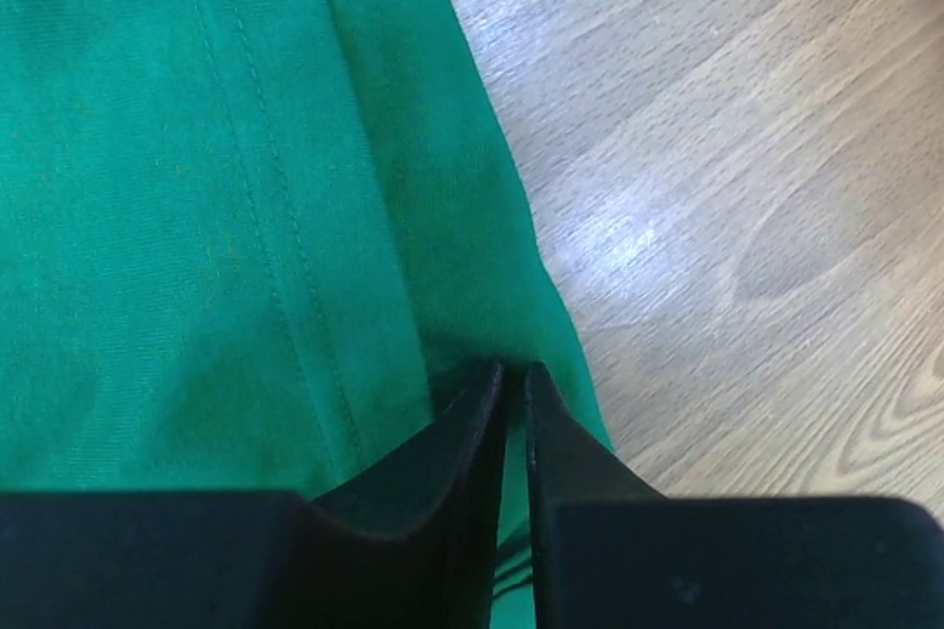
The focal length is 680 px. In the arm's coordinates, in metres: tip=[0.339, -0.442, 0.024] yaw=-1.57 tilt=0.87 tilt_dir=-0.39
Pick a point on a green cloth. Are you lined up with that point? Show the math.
Green cloth: at (255, 230)
Going straight down, the gripper lands at: (511, 378)
Gap right in the picture ≈ -0.051 m
Gap up in the picture ≈ 0.032 m
Picture right, in the arm's axes = (cos(yaw), sin(yaw)) = (cos(-1.57), sin(-1.57)) = (0.001, -1.000)
Picture up, in the arm's axes = (-sin(yaw), cos(yaw)) = (1.000, 0.001)
Move = gap right · picture right + gap up · picture up = -0.051 · (0.001, -1.000) + 0.032 · (1.000, 0.001) = (0.032, 0.051) m
Target = tip + move = (0.339, -0.442) + (0.032, 0.051) = (0.371, -0.391) m
Distance to move = √(0.032² + 0.051²) = 0.060 m
Lined up (within 0.02 m)? 0.060 ≥ 0.02, so no
